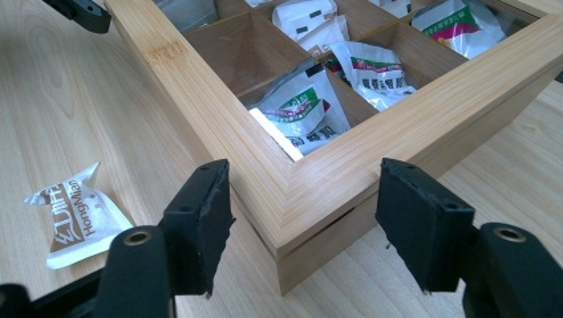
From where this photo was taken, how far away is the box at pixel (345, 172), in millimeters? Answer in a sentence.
The camera is separated from the box at pixel (345, 172) by 94 millimeters.
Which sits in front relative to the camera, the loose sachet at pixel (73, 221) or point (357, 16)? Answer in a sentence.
Measured from the camera, the closer of the loose sachet at pixel (73, 221) and point (357, 16) is the loose sachet at pixel (73, 221).
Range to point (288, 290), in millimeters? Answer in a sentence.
Point (288, 290) lies at roughly 164 millimeters from the camera.
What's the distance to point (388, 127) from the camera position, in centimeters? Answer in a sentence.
The distance from the camera to point (388, 127) is 10.5 centimeters.
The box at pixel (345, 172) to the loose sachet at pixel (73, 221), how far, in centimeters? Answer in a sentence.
A straight line from the box at pixel (345, 172) to the loose sachet at pixel (73, 221) would be 17.0 centimeters long.
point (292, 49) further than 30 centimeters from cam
no
